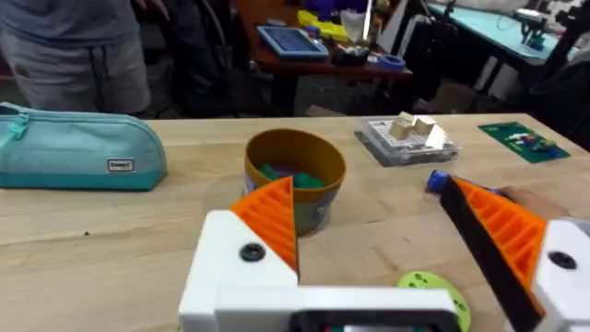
So how far away from us is the point at (x=62, y=144) in this picture?
A. 37.5 centimetres
B. 24.1 centimetres
A.
What is the distance between the camera and the point at (x=63, y=145)?
A. 66.1 centimetres
B. 37.6 centimetres
B.
